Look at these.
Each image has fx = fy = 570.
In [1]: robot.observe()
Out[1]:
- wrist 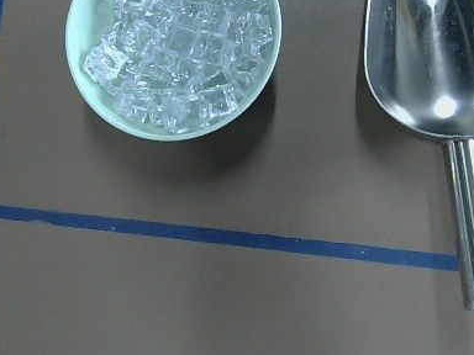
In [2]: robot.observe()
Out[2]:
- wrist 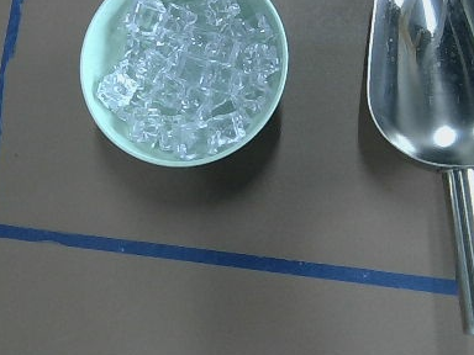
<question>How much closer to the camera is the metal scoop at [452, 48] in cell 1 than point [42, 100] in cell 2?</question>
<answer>7.8 cm</answer>
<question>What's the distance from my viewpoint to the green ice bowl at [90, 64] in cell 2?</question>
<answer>37.2 cm</answer>
